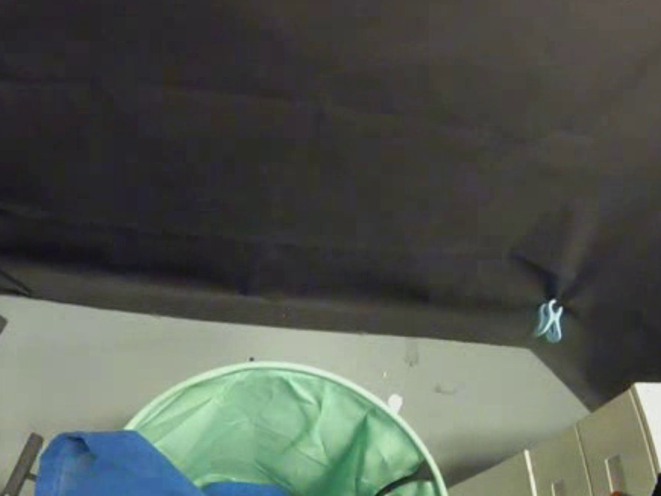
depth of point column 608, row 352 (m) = 1.263
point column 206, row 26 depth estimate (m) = 0.584
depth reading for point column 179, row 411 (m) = 0.463
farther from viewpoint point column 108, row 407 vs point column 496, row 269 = point column 496, row 269
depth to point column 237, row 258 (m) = 0.956
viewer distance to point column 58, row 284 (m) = 0.900
